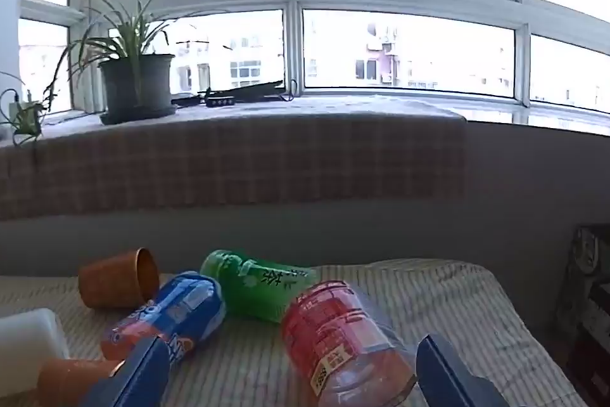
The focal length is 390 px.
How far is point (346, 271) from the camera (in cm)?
48.3
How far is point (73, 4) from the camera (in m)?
1.004
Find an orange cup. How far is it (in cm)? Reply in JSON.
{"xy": [123, 281], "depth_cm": 38.9}
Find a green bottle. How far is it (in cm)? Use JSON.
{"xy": [260, 290], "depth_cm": 37.9}
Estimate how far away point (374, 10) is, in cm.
114.4
